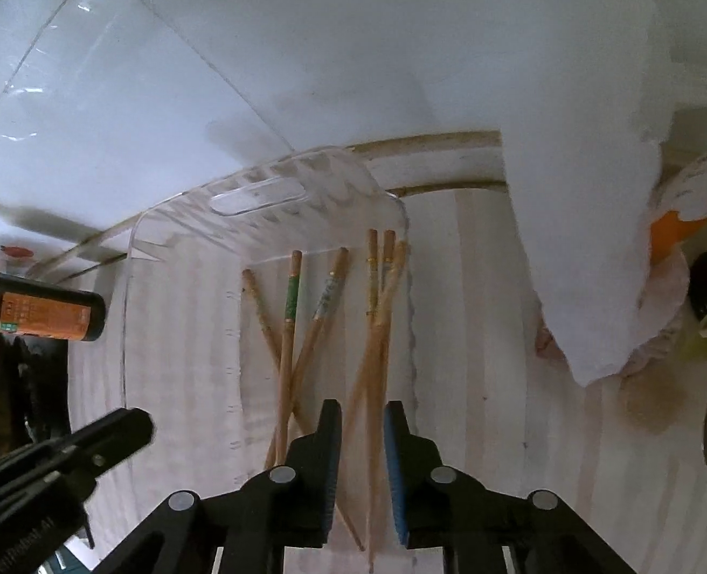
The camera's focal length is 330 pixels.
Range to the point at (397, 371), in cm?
Approximately 20.6 cm
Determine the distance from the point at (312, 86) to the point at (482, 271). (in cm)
Approximately 14.7 cm
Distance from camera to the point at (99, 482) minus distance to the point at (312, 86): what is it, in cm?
Approximately 14.8 cm
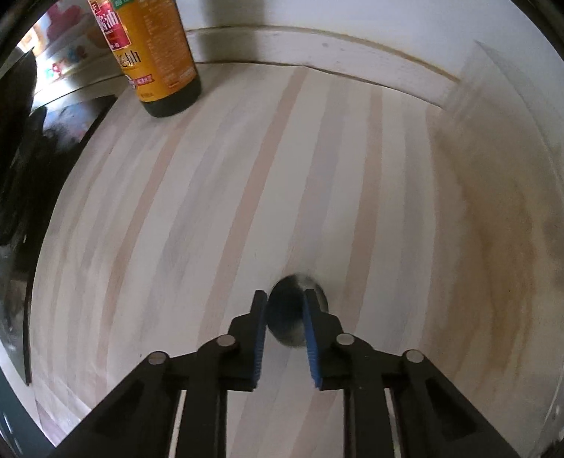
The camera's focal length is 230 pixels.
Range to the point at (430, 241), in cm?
Approximately 13.4 cm
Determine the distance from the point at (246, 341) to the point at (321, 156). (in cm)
Approximately 12.7 cm
